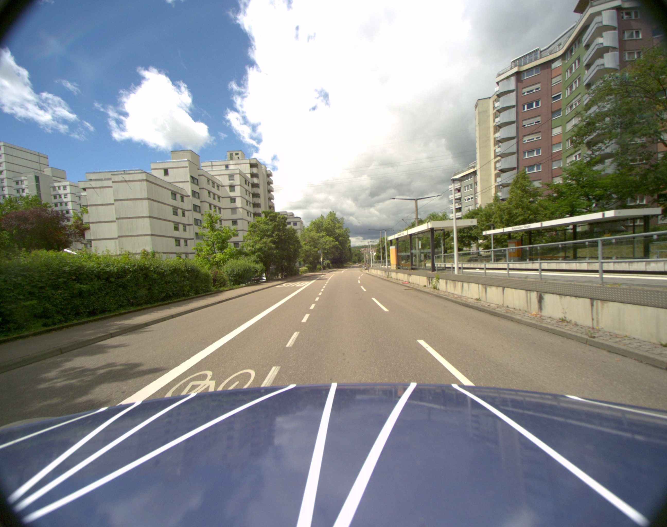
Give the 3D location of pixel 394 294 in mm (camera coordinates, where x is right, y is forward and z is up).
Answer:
(3127, 12375, -1500)

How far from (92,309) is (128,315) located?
105 centimetres

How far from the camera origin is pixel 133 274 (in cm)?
883

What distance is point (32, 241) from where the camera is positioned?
126 ft

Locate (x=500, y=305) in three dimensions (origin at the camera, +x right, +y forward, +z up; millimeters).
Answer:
(5015, 7101, -1205)

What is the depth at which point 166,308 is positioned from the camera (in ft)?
32.1

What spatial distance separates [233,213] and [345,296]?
178ft

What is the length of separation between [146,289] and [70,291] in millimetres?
2559

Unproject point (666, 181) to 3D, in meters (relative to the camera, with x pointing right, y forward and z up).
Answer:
(30.37, 21.45, 7.79)

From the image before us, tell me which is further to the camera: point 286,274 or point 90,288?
point 286,274

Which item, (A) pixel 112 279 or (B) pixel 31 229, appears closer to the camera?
(A) pixel 112 279

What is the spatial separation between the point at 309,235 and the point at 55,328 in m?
42.0

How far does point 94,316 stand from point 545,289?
1293cm

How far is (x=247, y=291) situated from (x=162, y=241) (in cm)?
3276

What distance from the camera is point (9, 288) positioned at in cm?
547

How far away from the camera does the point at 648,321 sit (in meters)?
3.67

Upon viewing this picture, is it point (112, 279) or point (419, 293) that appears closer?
point (112, 279)

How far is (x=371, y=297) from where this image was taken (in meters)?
11.6

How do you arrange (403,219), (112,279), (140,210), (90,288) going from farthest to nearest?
(140,210)
(403,219)
(112,279)
(90,288)

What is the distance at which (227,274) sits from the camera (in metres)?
18.2

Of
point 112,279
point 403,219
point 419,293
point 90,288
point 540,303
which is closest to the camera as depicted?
point 540,303

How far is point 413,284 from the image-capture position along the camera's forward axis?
50.0ft

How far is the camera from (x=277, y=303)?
10757 mm
